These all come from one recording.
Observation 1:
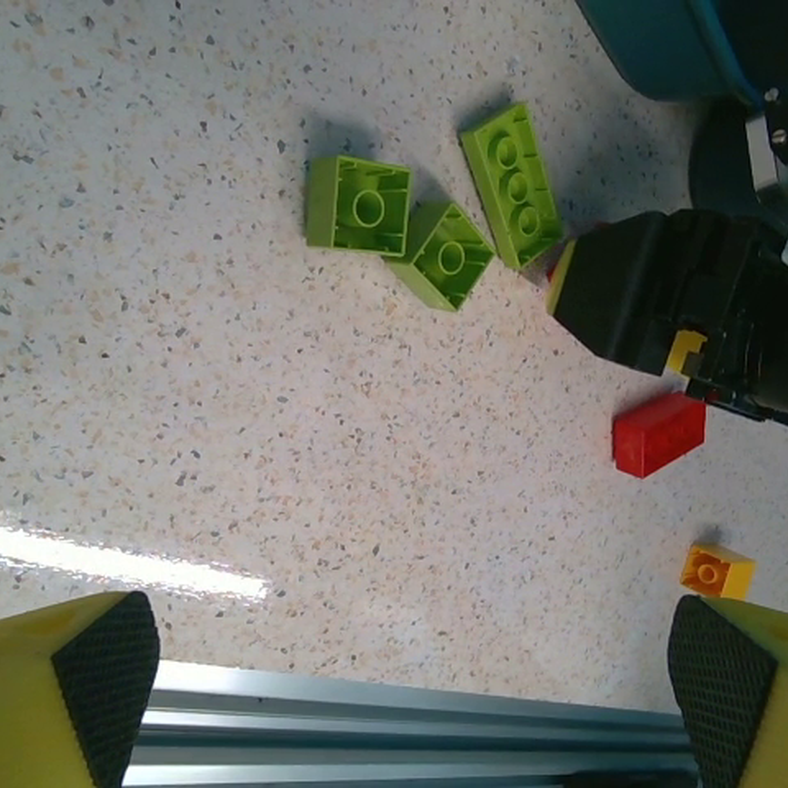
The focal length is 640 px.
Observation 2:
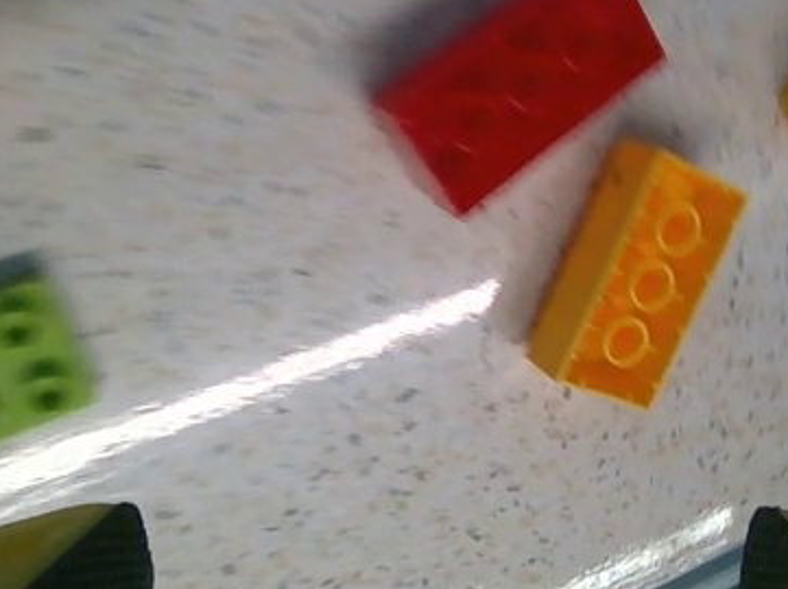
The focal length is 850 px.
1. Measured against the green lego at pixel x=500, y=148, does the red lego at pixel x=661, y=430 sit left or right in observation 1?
Right
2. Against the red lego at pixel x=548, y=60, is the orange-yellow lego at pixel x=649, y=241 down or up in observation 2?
Down
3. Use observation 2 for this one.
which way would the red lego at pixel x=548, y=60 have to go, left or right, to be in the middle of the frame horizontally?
Left
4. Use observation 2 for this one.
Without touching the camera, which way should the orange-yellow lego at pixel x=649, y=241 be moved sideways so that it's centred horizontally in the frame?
Left
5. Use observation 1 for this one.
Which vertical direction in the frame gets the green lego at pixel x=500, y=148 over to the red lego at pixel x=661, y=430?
Down
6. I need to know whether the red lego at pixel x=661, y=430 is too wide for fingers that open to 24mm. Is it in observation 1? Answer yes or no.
Yes
